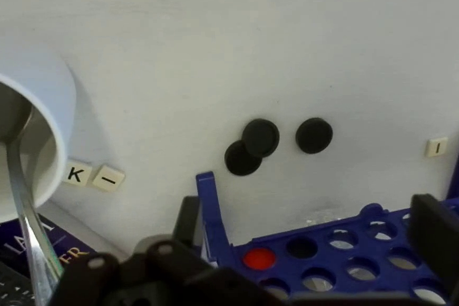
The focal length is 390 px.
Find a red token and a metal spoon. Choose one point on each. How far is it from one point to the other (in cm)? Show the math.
Red token: pixel (259, 259), depth ≈ 29.9 cm
Metal spoon: pixel (21, 190), depth ≈ 19.3 cm
Gap in the image plane ≈ 14.0 cm
Depth gap = 29.9 − 19.3 = 10.6 cm
Total distance = √(gap in the image plane² + depth gap²) = √(14.0² + 10.6²) = 17.6 cm
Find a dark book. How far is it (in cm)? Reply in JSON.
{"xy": [62, 236], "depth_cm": 29.0}
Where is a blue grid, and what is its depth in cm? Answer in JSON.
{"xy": [288, 266], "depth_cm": 29.0}
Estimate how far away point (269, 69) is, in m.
0.287
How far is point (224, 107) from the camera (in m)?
0.294
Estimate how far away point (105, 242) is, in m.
0.330
